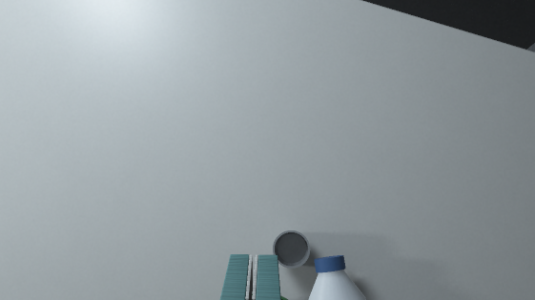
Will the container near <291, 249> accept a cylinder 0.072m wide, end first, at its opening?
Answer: no
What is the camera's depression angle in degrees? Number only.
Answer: 79
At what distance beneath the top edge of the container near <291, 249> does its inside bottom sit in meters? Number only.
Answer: 0.032
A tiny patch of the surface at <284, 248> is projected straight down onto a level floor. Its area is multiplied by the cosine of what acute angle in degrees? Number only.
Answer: 0
